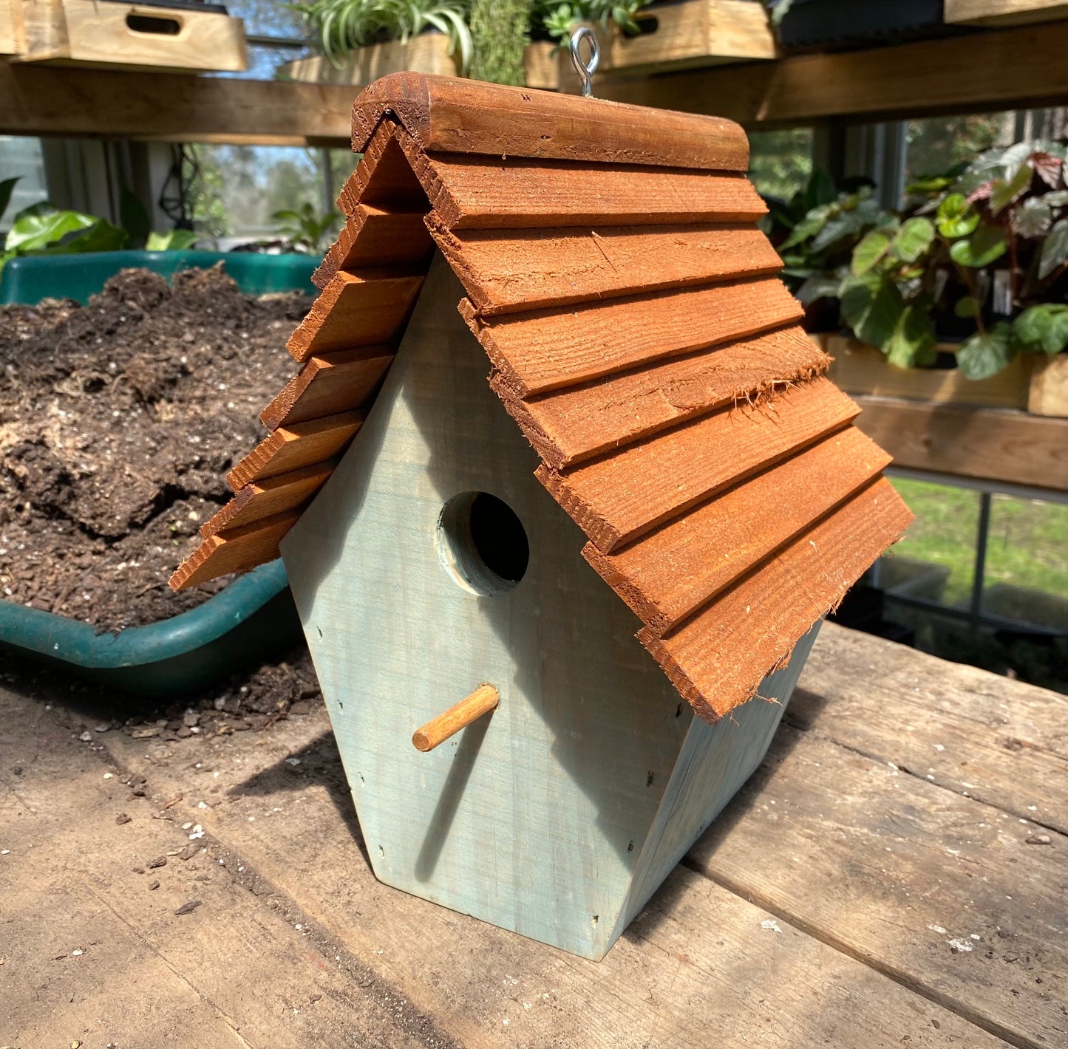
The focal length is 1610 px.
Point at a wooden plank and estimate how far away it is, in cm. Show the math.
Pixel: (545, 124)
Edges: (355, 105), (746, 149)
Apparent size = √((746 − 355)² + (149 − 105)²) = 393 px
Real size ≈ 11.0 cm
Distance from the camera = focal length × real size / apparent size = 1610 × 11.0 / 393 = 45.1 cm
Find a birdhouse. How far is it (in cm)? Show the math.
Pixel: (550, 496)
Edges: (544, 93), (556, 945)
Apparent size = √((556 − 544)² + (945 − 93)²) = 852 px
Real size ≈ 25.3 cm
Distance from the camera = focal length × real size / apparent size = 1610 × 25.3 / 852 = 47.8 cm
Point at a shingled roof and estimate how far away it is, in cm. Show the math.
Pixel: (593, 362)
Edges: (352, 127), (854, 581)
Apparent size = √((854 − 352)² + (581 − 127)²) = 677 px
Real size ≈ 19.2 cm
Distance from the camera = focal length × real size / apparent size = 1610 × 19.2 / 677 = 45.7 cm
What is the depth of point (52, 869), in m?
0.53
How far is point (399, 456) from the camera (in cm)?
48.4
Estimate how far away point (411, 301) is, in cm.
46.2
